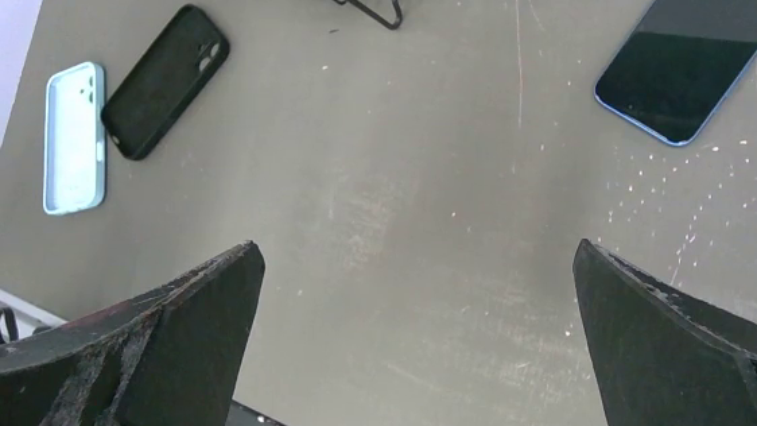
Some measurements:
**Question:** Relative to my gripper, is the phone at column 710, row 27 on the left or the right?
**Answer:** right

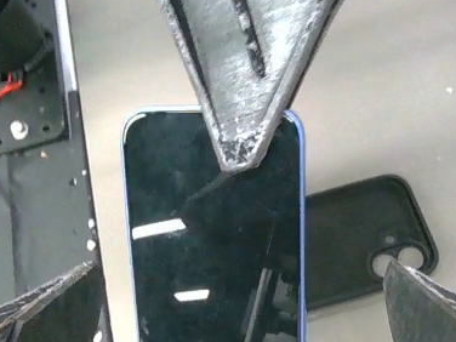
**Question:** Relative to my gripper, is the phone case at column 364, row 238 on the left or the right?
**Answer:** right

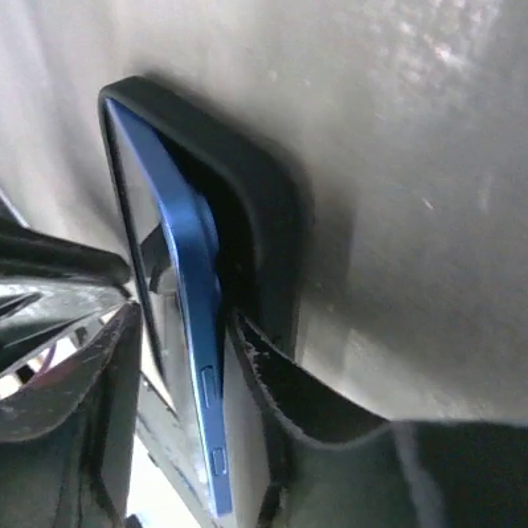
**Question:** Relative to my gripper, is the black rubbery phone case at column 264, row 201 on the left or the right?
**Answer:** right

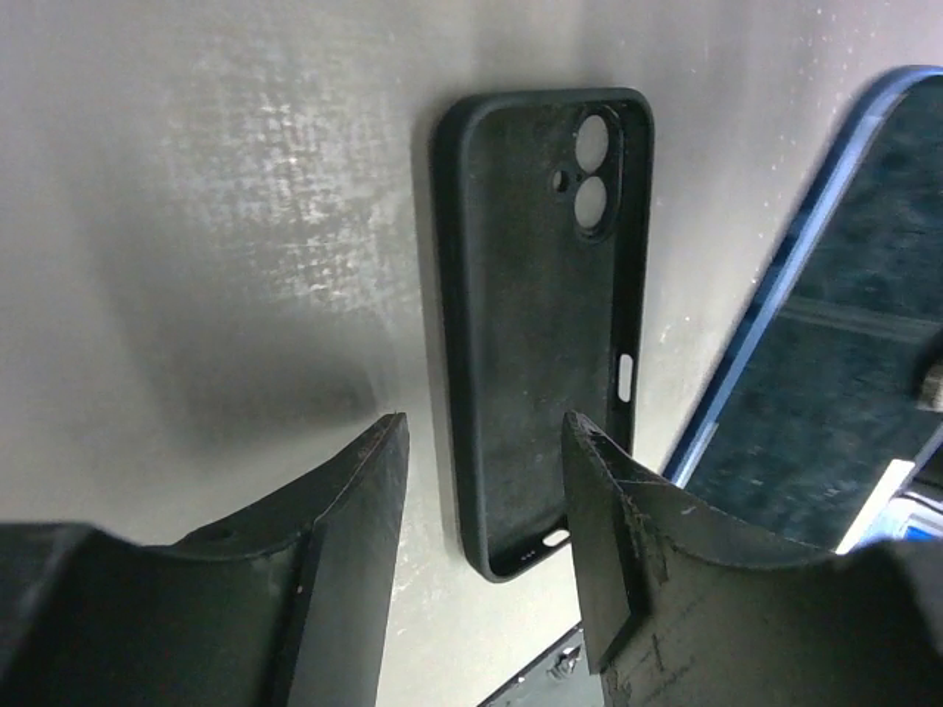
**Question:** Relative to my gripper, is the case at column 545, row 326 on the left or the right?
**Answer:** right

